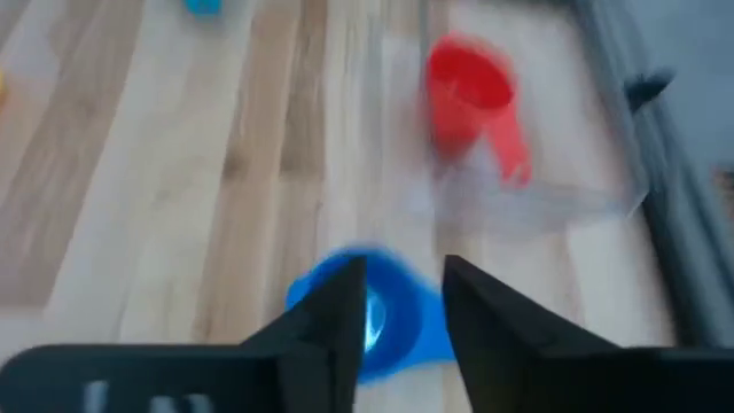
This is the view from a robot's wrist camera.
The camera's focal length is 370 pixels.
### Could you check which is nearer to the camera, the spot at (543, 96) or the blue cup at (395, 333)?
The blue cup at (395, 333).

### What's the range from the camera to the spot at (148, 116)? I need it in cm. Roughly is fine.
About 30 centimeters.

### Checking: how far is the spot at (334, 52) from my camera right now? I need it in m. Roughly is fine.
About 0.38 meters.

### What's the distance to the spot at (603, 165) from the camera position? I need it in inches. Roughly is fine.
About 16 inches.

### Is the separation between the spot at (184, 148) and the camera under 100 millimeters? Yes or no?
No.

